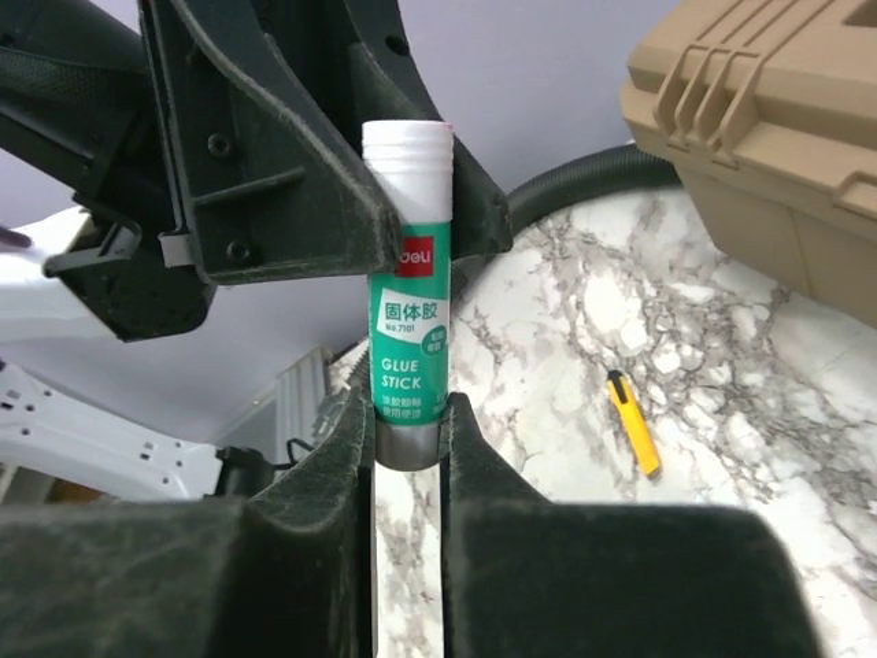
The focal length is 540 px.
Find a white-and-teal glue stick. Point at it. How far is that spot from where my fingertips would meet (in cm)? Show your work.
Where the fingertips would meet: pixel (421, 403), depth ≈ 14.9 cm
White-and-teal glue stick: pixel (406, 154), depth ≈ 11.2 cm
Ahead = object depth − fingertip depth = 11.2 − 14.9 = -3.7 cm
Right of the fingertips ≈ -0.2 cm
Down from the fingertips ≈ -5.7 cm
Distance = √(ahead² + right² + down²) = √((-3.7)² + (-0.2)² + (-5.7)²) = 6.8 cm
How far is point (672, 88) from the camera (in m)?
0.320
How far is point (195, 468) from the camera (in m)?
0.490
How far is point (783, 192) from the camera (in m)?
0.284
